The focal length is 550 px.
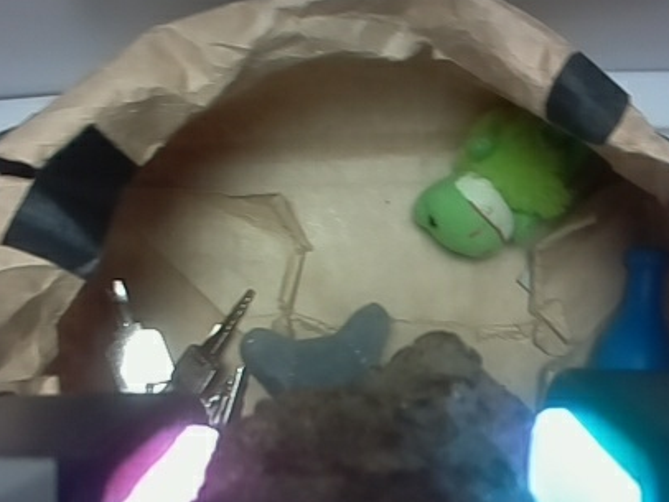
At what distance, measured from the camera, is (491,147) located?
197 millimetres

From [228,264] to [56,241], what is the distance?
0.319 feet

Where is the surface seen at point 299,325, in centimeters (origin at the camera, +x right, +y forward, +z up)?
(-1.5, 23.1, -3.1)

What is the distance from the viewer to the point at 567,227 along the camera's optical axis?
0.207 metres

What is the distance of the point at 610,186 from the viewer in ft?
0.697

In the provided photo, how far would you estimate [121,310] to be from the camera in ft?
0.776

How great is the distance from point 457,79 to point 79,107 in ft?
0.446

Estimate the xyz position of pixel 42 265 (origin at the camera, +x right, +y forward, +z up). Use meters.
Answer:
(-0.077, 0.142, -0.004)

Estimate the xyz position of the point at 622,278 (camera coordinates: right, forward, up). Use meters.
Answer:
(0.120, 0.221, -0.012)

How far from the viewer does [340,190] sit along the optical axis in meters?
0.232

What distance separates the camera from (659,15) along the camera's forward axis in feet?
0.579

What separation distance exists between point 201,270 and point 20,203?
0.104m

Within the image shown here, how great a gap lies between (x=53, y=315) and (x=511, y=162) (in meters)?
0.160

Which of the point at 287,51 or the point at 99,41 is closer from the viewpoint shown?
the point at 287,51

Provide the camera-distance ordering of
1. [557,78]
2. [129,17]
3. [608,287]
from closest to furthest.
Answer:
[557,78]
[129,17]
[608,287]

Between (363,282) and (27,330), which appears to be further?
(363,282)

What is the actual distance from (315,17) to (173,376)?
16.1cm

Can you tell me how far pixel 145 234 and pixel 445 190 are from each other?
128 mm

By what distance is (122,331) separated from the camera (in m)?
0.236

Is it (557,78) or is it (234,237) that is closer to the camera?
(557,78)

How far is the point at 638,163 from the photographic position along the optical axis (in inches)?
5.14

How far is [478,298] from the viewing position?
0.230 m

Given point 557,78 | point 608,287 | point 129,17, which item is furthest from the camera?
point 608,287
